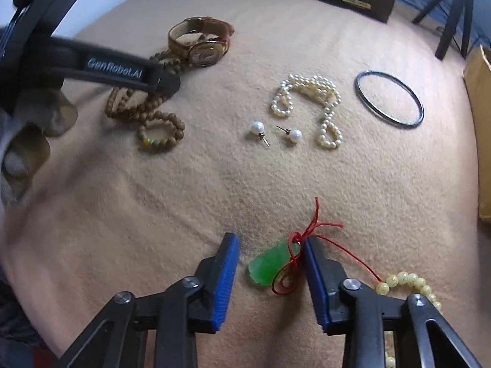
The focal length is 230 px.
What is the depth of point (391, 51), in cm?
21.4
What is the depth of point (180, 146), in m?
0.14
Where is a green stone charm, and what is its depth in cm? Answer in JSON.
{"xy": [271, 264], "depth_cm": 11.5}
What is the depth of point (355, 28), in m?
0.23
